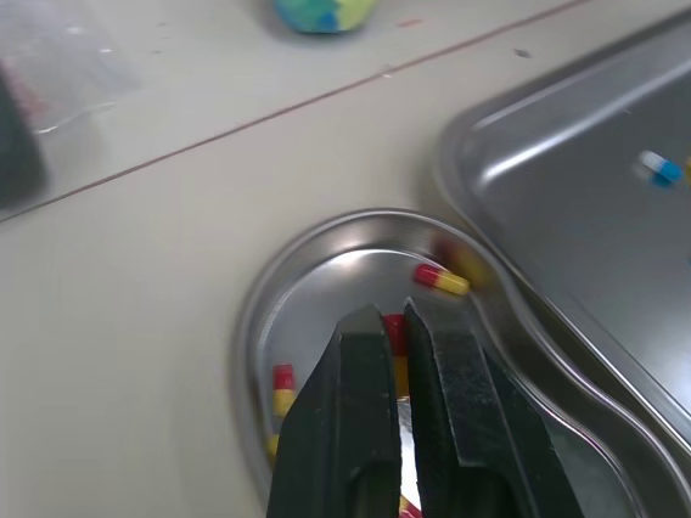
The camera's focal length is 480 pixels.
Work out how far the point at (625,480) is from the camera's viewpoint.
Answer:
Somewhere near 6.2 in.
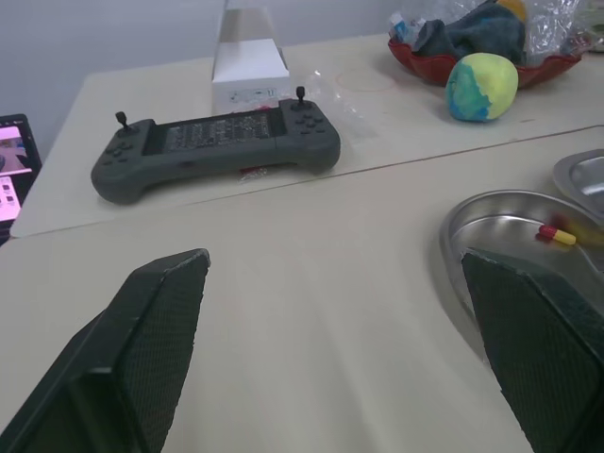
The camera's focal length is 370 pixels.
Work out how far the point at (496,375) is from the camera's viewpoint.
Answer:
Somewhere near 3.3 in.
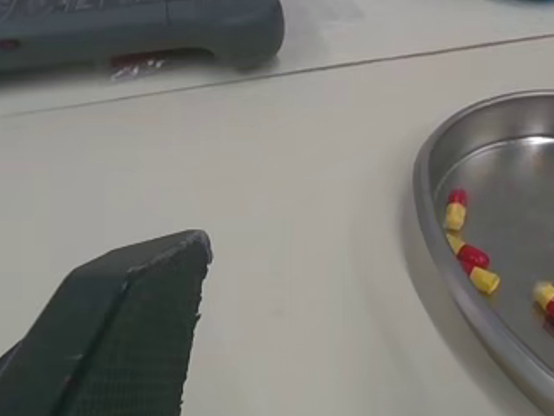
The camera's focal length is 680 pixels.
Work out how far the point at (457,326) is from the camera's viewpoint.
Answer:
Somewhere near 8.3 in.
